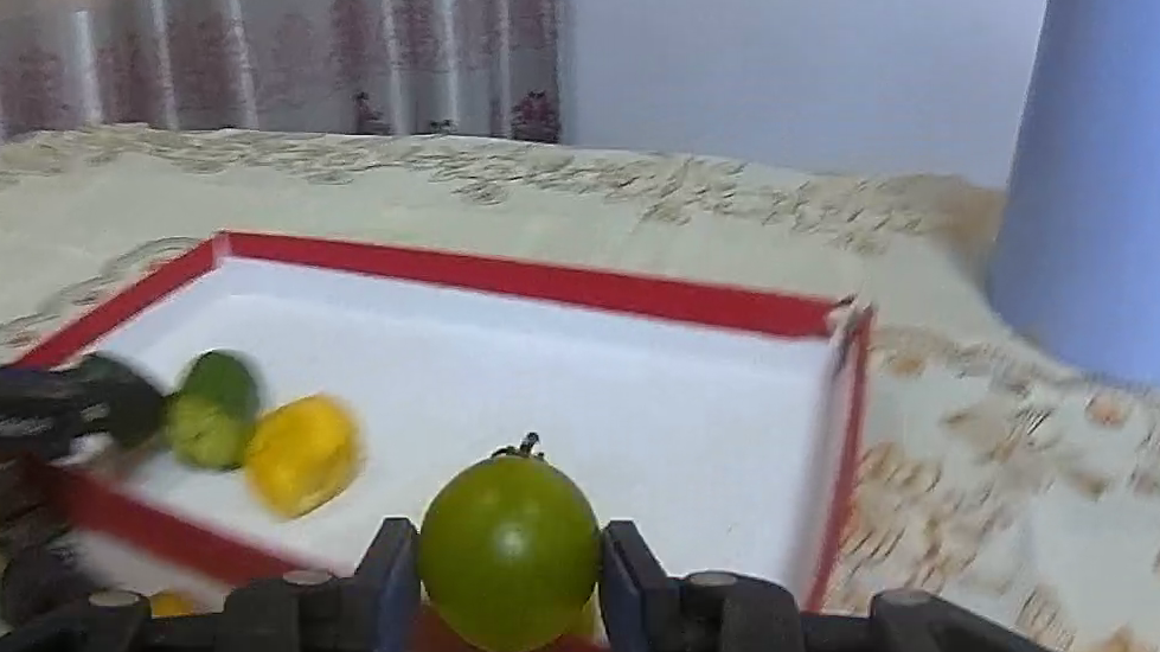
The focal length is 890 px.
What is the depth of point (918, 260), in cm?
46.4
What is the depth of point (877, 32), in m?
1.02
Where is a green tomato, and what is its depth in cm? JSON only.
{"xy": [508, 563], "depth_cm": 13.1}
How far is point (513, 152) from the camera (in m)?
0.65
